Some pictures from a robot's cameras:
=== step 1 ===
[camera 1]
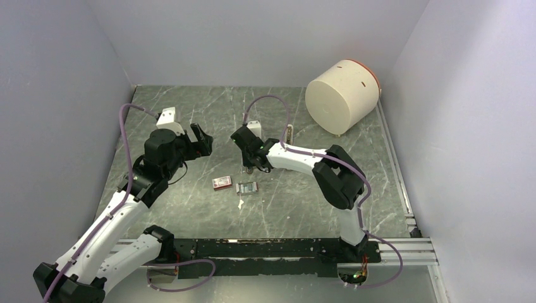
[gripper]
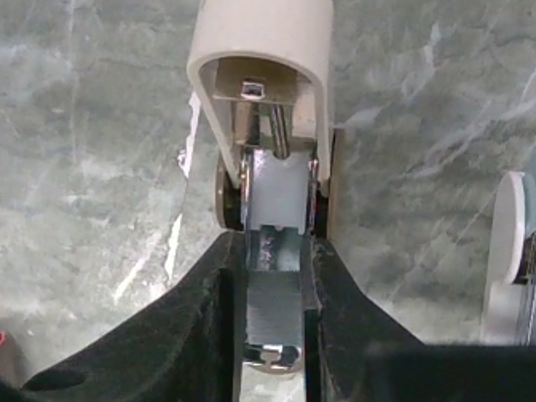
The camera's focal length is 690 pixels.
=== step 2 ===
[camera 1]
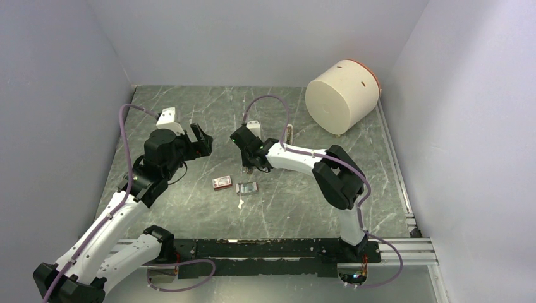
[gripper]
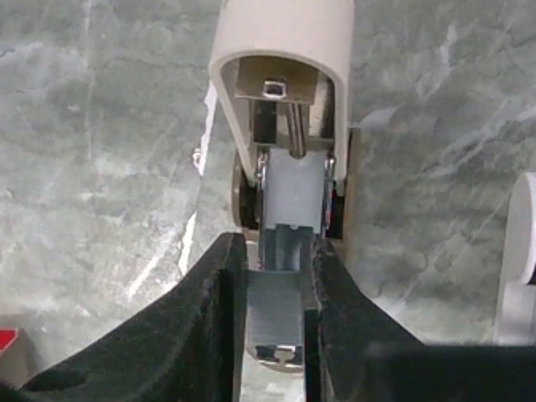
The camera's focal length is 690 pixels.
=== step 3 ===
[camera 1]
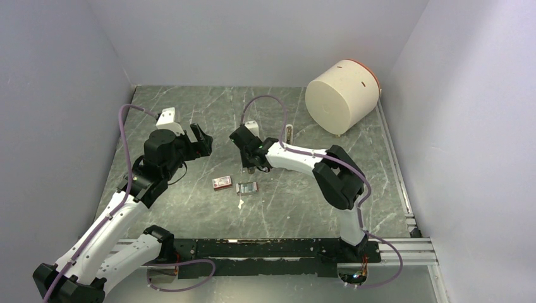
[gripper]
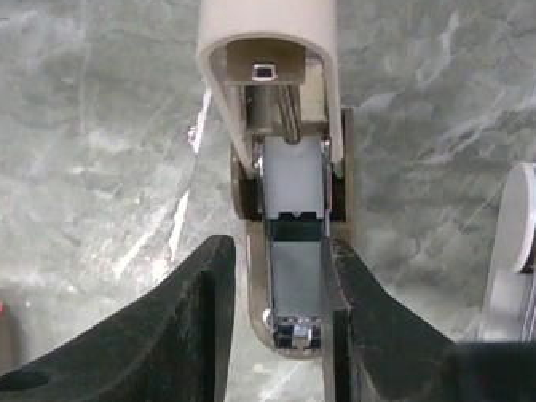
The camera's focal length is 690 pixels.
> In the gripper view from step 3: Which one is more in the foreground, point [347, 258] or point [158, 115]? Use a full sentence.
Out of point [347, 258] and point [158, 115], closest to the camera is point [347, 258].
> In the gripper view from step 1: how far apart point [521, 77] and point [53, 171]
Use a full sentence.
Taking depth into account, point [521, 77] and point [53, 171] are 121 mm apart.
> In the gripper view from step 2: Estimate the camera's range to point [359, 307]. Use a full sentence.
Looking through the camera, point [359, 307] is about 103 mm away.
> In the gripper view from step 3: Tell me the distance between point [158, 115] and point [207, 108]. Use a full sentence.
From point [158, 115] to point [207, 108] it is 13 mm.
